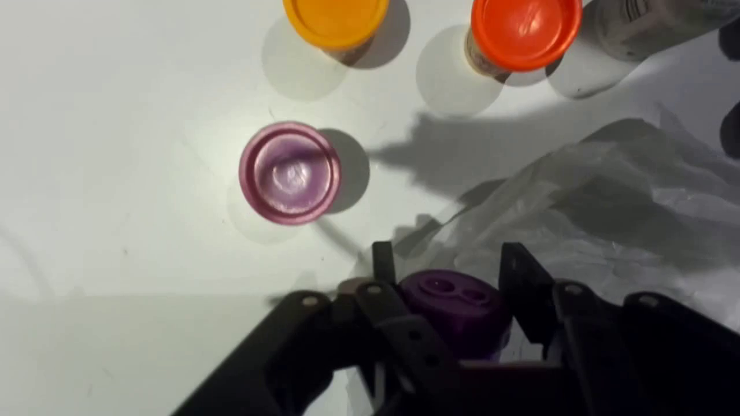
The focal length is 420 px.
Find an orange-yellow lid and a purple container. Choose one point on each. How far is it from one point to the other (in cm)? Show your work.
Orange-yellow lid: pixel (337, 23), depth ~ 20.5 cm
Purple container: pixel (289, 166), depth ~ 21.3 cm
Difference in the image plane ~ 7.3 cm
Depth difference = 21.3 - 20.5 = 0.8 cm
Total distance = sqrt(difference in the image plane**2 + depth difference**2) = sqrt(7.3**2 + 0.8**2) = 7.3 cm
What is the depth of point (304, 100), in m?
0.260
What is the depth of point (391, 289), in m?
0.126
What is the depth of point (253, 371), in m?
0.091
